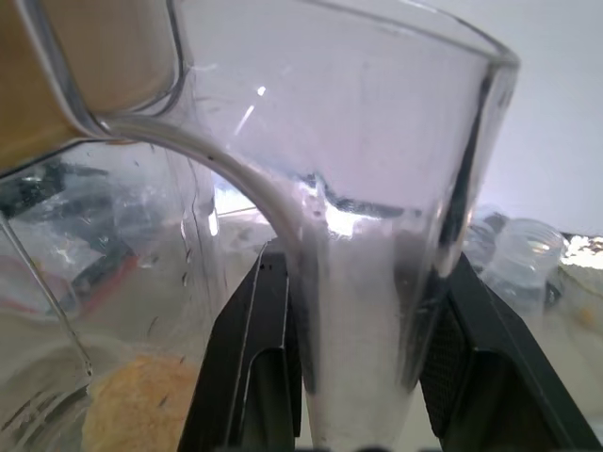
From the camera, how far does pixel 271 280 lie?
0.070 metres

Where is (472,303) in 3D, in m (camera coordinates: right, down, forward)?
(0.031, 0.013, 0.063)

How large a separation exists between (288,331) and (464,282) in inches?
1.29

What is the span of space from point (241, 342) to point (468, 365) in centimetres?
3.7

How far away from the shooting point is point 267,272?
0.071 meters

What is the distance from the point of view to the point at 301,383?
7.2 cm

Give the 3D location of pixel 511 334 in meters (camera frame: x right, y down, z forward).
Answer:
(0.036, 0.018, 0.060)

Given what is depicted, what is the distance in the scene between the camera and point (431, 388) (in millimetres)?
70

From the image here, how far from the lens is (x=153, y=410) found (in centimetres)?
9.8

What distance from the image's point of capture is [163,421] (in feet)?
0.314

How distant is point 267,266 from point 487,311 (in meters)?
0.040

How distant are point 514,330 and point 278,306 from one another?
0.132 ft

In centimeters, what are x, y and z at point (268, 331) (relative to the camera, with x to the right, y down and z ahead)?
(-0.4, 1.7, 6.2)

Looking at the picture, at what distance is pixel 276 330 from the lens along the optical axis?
62 mm

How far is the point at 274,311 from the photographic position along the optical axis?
0.065 m

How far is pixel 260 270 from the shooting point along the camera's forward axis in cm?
7.2
